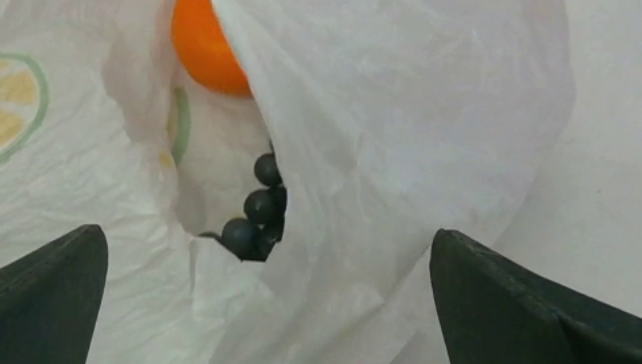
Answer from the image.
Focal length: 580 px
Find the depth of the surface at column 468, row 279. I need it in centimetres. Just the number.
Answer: 12.3
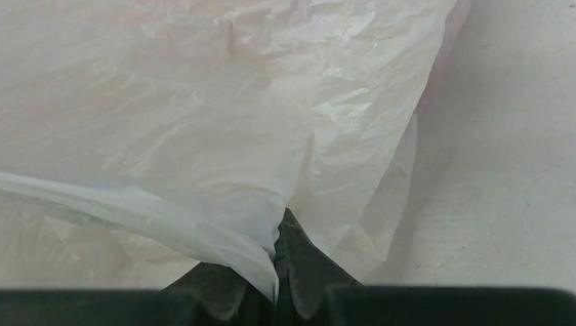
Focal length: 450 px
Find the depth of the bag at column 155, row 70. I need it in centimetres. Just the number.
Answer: 23.0
